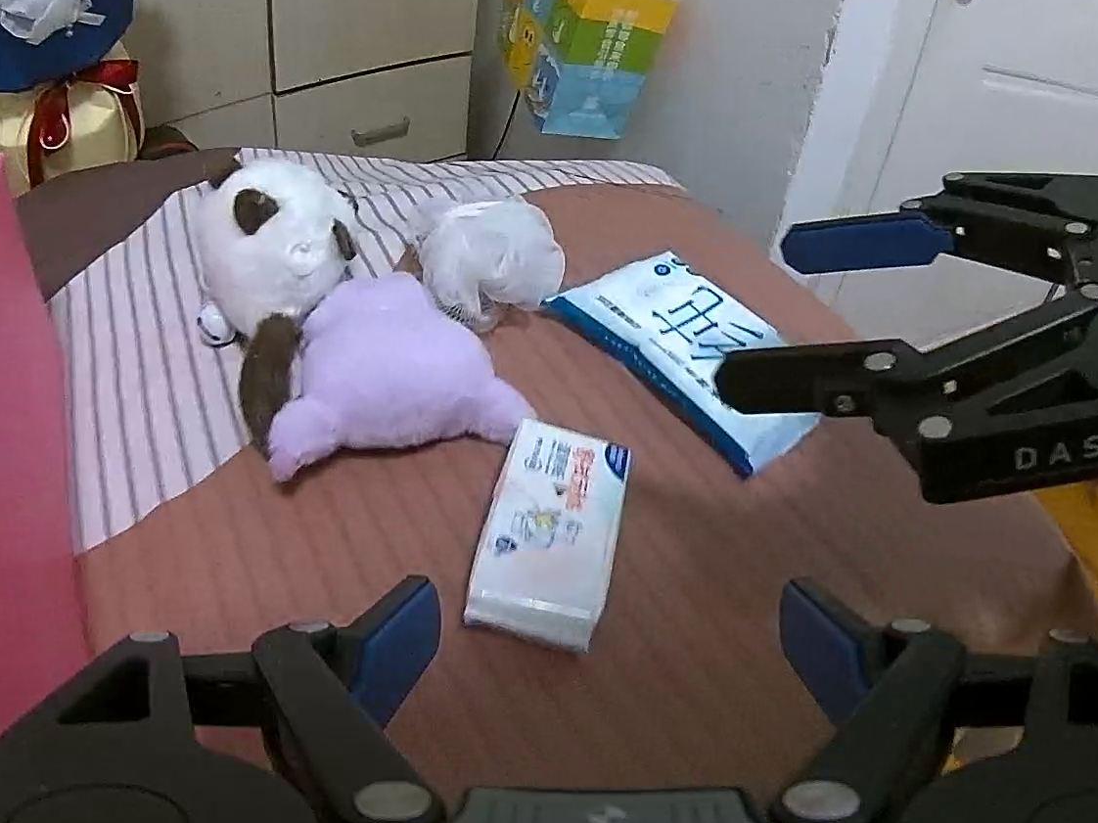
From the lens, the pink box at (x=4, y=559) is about fourteen centimetres away.
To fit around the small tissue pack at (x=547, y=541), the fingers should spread four centimetres.
